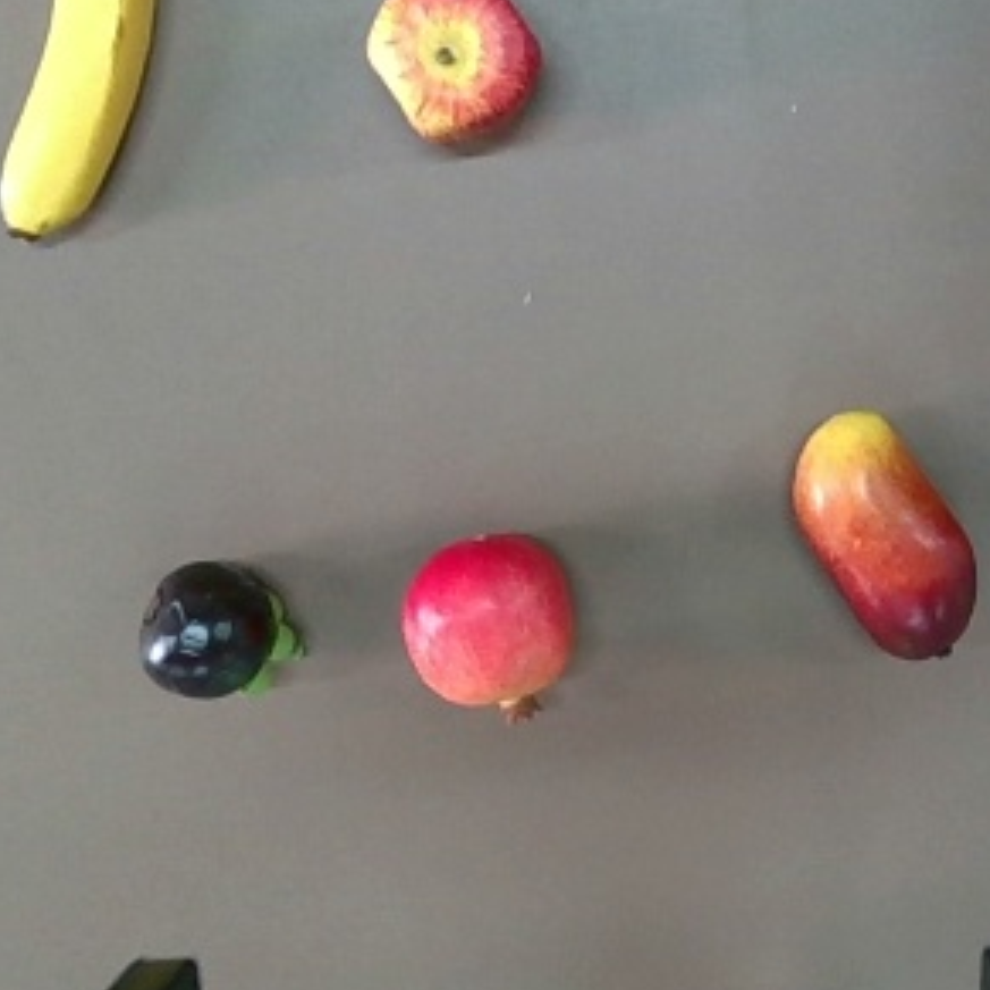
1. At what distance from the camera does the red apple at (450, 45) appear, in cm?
52.3 centimetres
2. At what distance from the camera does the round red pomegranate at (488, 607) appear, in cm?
57.2 centimetres
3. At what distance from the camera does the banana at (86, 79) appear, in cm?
54.5 centimetres
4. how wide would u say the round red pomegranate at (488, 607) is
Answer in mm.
74 millimetres
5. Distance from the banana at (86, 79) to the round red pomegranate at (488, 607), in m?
0.277 metres
